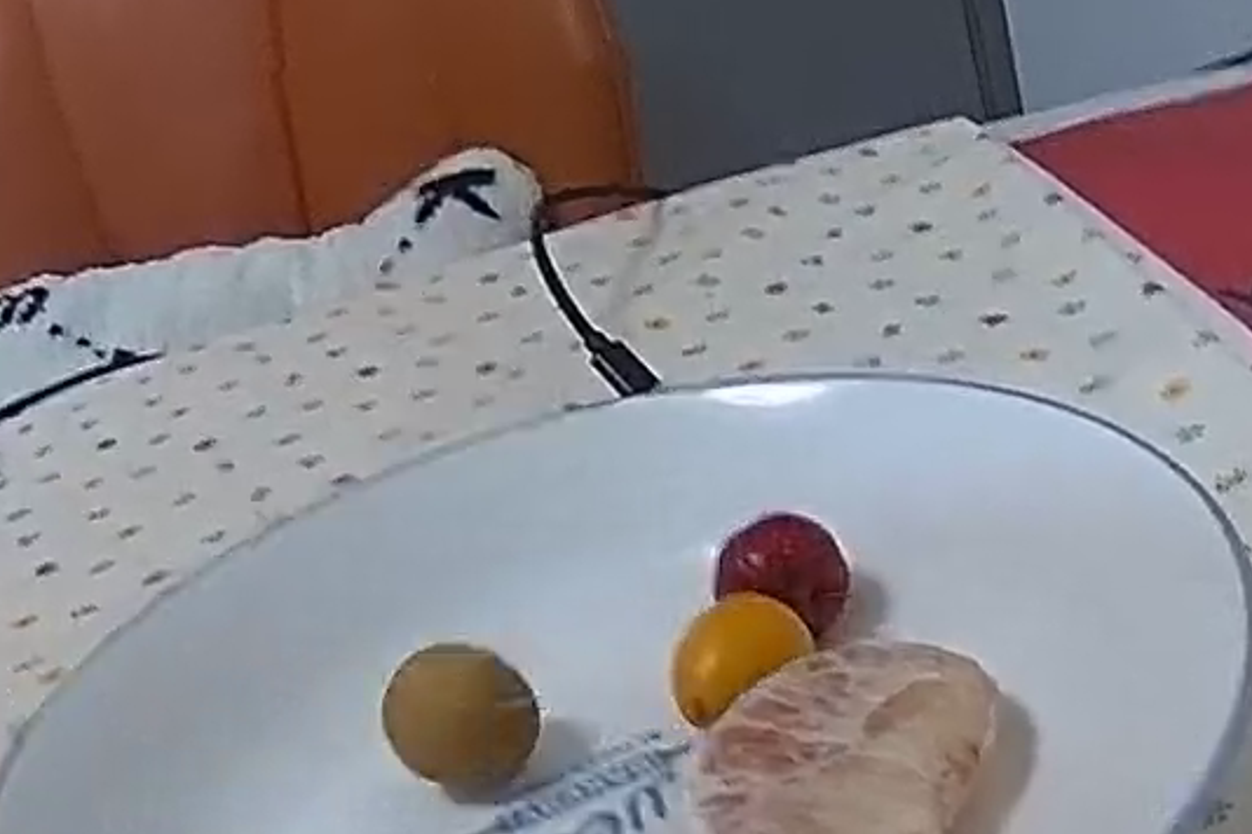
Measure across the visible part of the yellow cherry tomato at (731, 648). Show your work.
Real size ~ 2.4 cm
Edge pixels: (674, 690), (788, 608)
Size in the image = sqrt((788 - 674)**2 + (690 - 608)**2) = 140 px
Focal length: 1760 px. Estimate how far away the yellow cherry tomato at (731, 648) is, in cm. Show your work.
Distance = focal length * real size / size in the image = 1760 * 2.4 / 140 = 30.2 cm
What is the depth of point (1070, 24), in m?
1.660
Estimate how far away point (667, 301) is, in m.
0.523
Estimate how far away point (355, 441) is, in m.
0.490
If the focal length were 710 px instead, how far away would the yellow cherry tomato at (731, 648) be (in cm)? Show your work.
Distance = focal length * real size / size in the image = 710 * 2.4 / 140 = 12.2 cm
